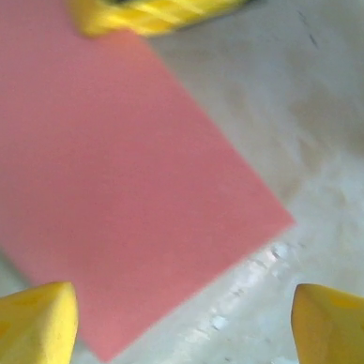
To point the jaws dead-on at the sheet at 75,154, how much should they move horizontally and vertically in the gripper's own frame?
1.9 in to the left, 0.2 in up
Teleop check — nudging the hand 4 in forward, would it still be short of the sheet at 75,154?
no
